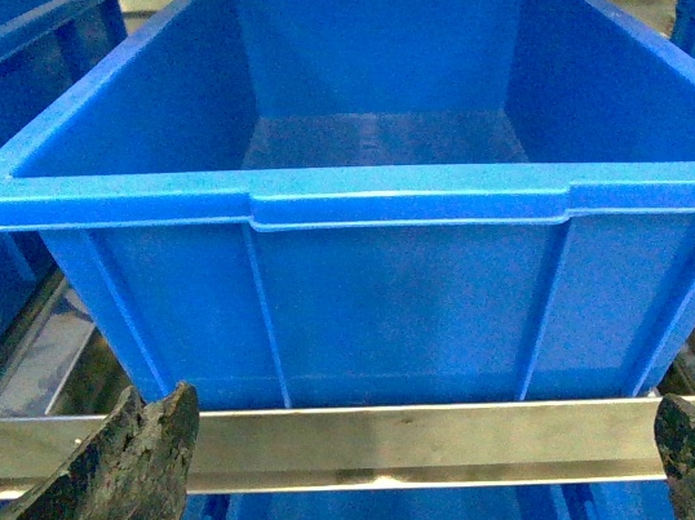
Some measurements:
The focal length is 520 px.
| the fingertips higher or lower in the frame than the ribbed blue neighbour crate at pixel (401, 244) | lower |
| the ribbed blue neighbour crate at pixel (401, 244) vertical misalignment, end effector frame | down by 2 centimetres |
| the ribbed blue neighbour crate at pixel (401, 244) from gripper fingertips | 12 centimetres |
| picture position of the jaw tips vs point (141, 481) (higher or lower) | higher |
